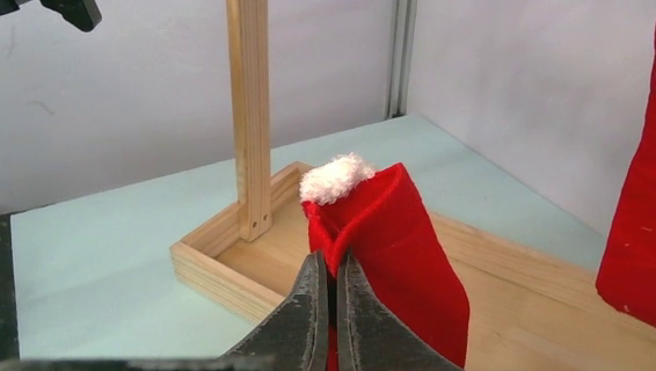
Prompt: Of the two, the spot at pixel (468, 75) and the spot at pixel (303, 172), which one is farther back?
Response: The spot at pixel (468, 75)

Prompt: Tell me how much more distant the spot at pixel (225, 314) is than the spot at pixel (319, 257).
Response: 41.7 cm

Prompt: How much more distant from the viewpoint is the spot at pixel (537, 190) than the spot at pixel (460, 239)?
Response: 14.9 cm

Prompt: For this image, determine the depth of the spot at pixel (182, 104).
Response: 81.9 cm

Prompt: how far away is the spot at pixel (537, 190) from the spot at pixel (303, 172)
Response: 36.0 cm

